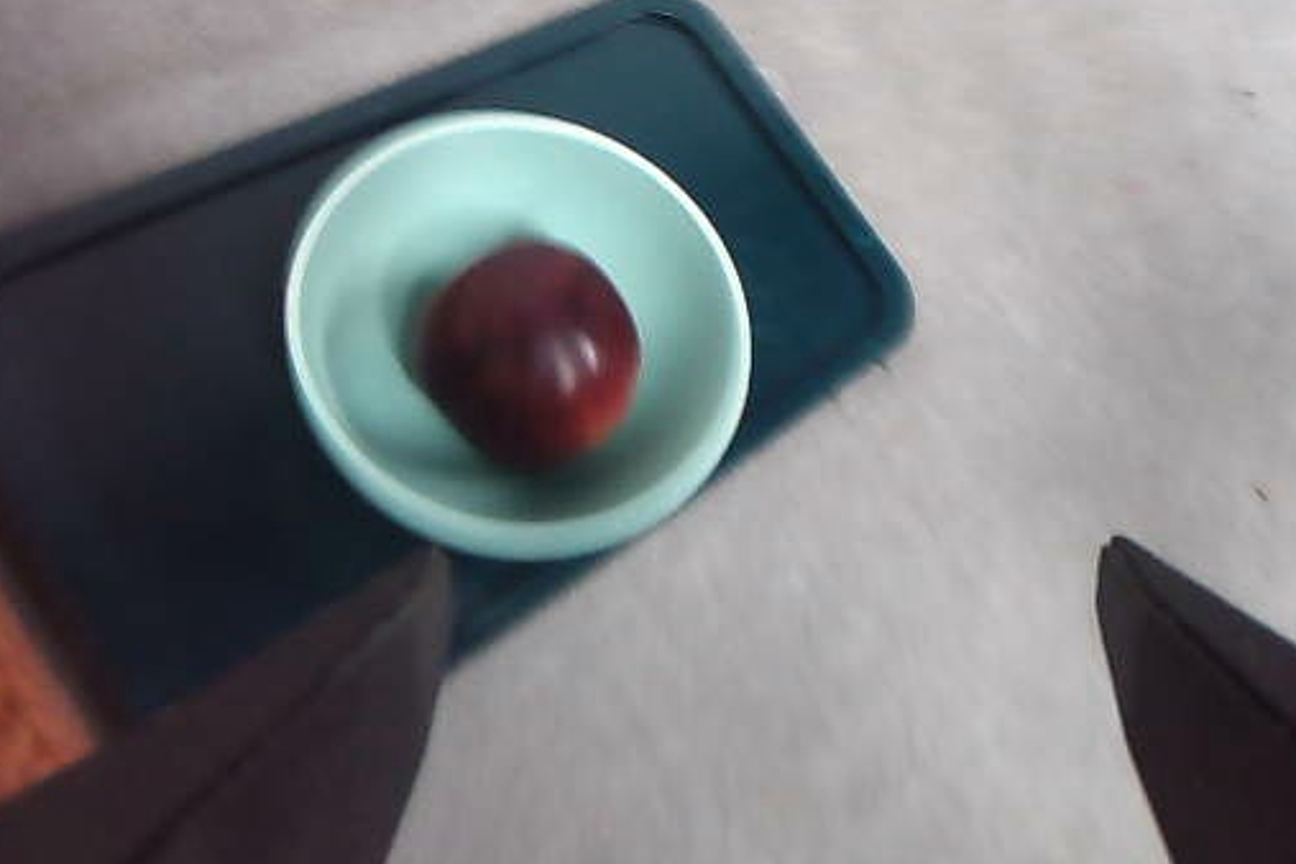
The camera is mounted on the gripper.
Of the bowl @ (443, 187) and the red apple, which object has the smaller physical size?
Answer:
red apple
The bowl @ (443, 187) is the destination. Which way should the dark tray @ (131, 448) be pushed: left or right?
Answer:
right
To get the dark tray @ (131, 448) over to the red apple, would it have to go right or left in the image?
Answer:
right
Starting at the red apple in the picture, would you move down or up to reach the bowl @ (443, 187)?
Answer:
up
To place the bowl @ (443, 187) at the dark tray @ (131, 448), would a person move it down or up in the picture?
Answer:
down
